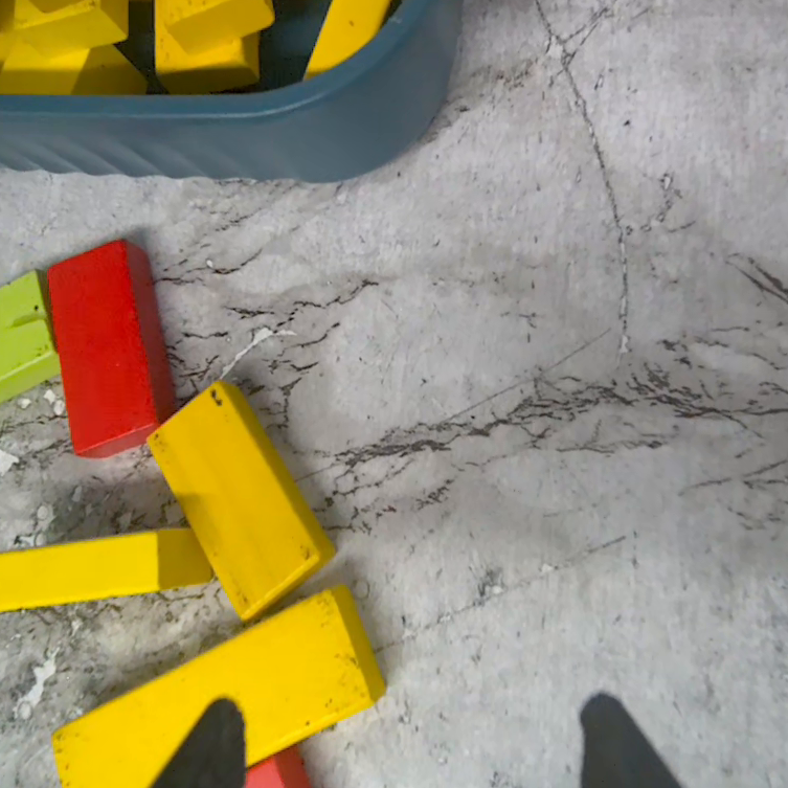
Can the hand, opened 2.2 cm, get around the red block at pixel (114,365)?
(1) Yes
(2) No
(2)

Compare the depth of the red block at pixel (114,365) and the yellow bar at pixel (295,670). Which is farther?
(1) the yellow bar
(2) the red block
(2)

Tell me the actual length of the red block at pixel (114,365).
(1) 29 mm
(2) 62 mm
(2)

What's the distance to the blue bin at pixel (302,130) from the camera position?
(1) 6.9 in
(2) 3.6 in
(1)

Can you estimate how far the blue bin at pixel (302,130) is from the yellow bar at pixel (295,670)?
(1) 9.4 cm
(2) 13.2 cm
(2)

